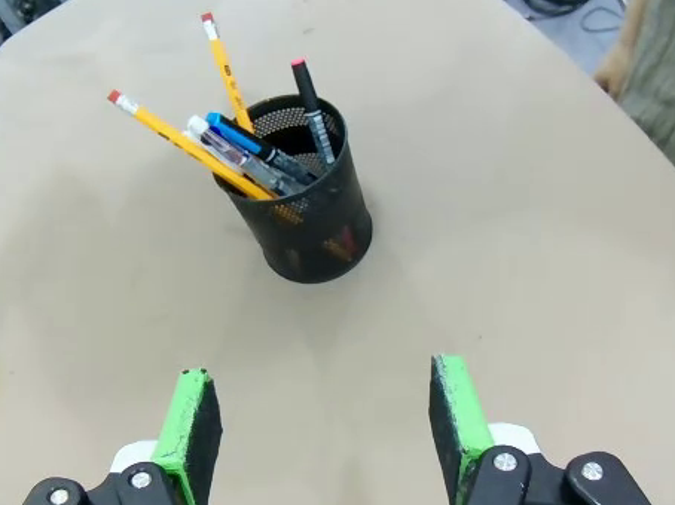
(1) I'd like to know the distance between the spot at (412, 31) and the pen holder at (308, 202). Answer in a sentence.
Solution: distance from the spot at (412, 31) to the pen holder at (308, 202) is roughly 27.2cm
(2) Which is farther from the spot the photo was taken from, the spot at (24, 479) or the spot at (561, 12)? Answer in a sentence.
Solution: When the spot at (24, 479) and the spot at (561, 12) are compared by camera distance, the farther is the spot at (561, 12).
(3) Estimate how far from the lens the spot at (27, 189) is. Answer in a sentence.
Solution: The camera is separated from the spot at (27, 189) by 48.3cm.
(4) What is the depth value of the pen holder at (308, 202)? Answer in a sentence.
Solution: From the viewpoint of this photo, the pen holder at (308, 202) is 29.6cm away.
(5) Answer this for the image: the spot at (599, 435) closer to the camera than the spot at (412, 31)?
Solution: yes
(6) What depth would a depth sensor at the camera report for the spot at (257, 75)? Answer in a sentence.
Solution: Measured from the camera, the spot at (257, 75) is 48.8cm away.
